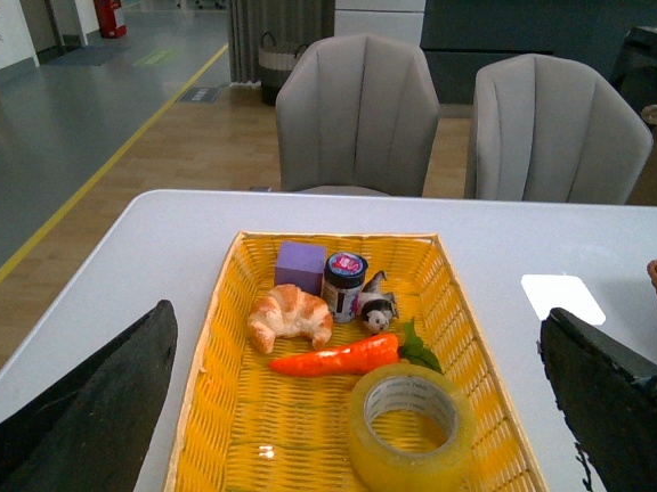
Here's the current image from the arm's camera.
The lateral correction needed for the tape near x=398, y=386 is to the right.
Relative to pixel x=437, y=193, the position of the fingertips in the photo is lower.
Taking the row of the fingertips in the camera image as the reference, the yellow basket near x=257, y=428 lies below it.
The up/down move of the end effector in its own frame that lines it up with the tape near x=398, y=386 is 288 mm down.
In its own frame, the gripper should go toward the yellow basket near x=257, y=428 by 63 mm to the left and 318 mm down.
